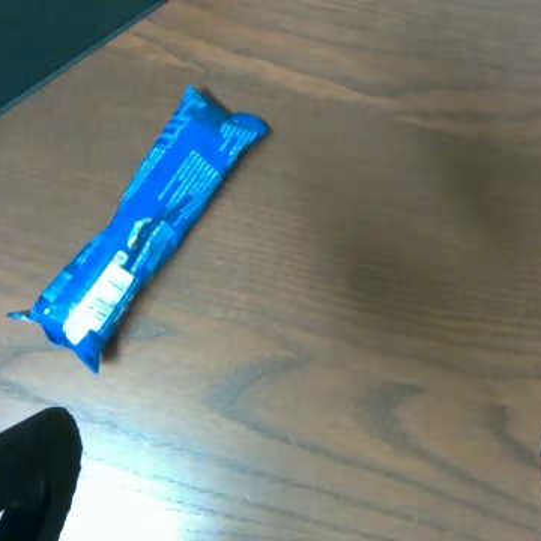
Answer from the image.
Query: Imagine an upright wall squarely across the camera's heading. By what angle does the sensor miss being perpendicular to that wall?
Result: Around 13°.
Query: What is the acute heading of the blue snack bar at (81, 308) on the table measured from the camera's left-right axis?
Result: Around 56°.
